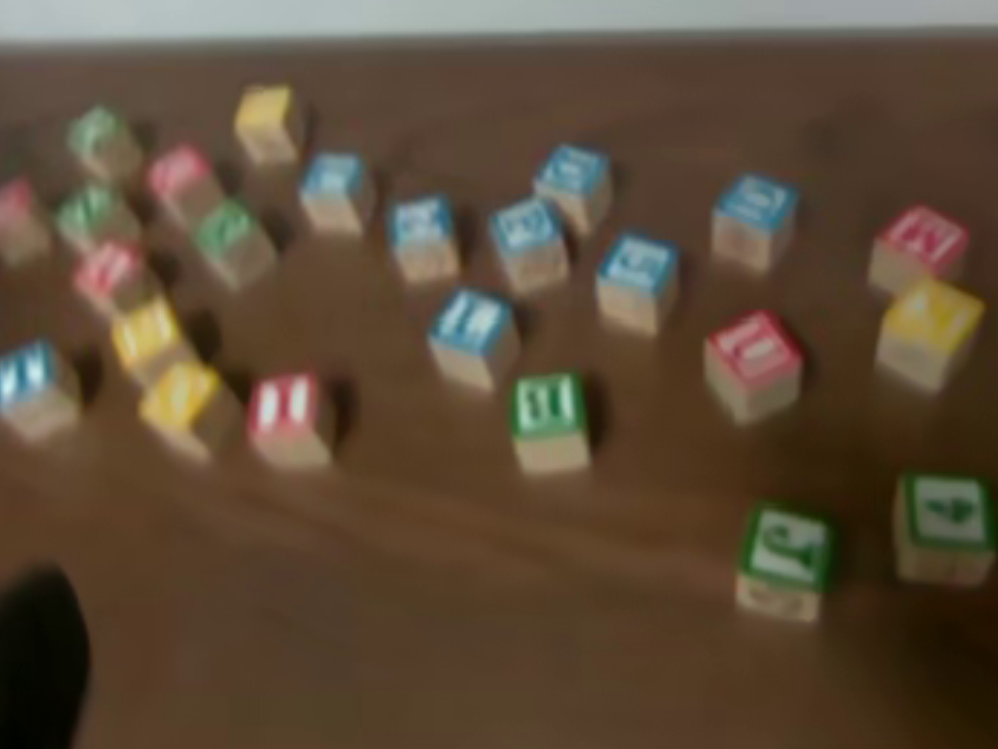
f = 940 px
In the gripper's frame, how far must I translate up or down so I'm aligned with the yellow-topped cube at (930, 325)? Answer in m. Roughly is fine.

0.11 down

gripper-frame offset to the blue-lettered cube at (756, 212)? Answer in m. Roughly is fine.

0.10 right, 0.08 down and 0.35 forward

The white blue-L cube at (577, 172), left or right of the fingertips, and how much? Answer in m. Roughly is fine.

0.02 right

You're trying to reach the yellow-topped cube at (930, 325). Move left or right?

right

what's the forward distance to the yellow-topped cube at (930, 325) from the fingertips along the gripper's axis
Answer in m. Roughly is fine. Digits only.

0.28

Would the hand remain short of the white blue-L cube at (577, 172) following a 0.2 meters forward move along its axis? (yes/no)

Yes.

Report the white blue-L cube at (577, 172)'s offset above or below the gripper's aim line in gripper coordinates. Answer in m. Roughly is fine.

0.08 down

